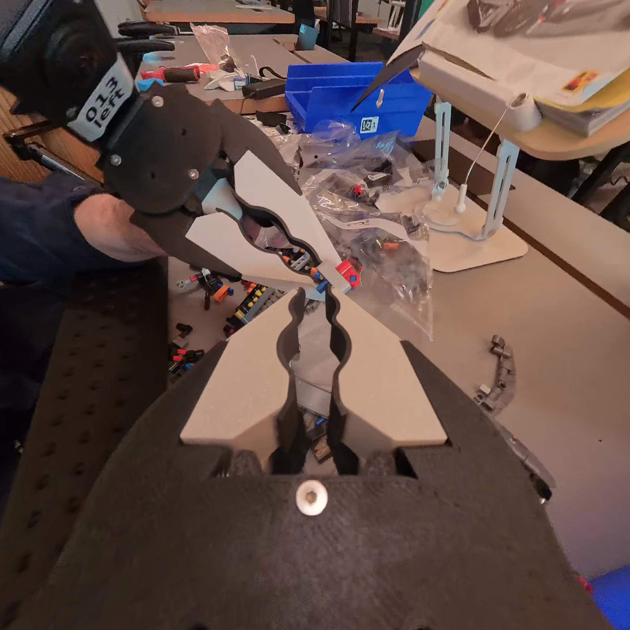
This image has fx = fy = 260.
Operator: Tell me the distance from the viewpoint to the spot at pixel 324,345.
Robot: about 27.7 centimetres
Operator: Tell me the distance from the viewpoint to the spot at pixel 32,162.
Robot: about 56.6 centimetres
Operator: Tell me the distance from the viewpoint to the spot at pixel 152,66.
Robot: about 89.8 centimetres
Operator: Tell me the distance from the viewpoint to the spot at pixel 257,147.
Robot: about 15.7 centimetres
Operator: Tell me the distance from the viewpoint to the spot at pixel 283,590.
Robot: about 3.9 centimetres
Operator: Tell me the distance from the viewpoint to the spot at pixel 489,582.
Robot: about 4.0 centimetres
